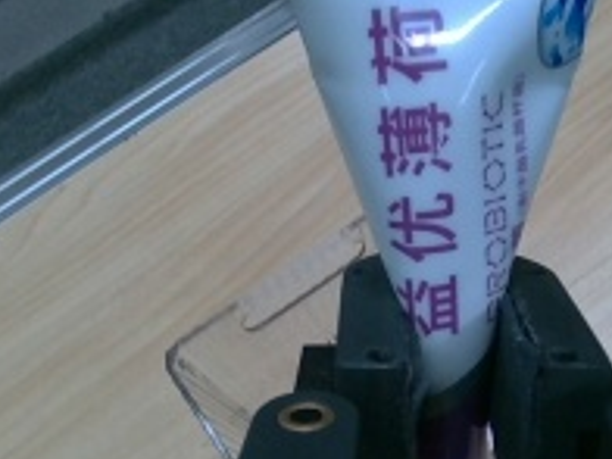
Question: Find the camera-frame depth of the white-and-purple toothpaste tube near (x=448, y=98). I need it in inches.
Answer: 2.9 in.

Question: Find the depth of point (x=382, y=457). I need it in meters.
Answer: It's roughly 0.077 m from the lens.

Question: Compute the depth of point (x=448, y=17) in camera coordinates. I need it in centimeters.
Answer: Around 7.2 cm.

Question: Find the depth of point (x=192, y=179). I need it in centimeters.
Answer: Somewhere near 41.1 cm.

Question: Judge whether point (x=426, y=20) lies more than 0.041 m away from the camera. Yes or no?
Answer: Yes.

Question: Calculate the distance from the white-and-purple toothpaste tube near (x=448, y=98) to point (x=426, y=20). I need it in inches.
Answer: Approximately 0.3 in.

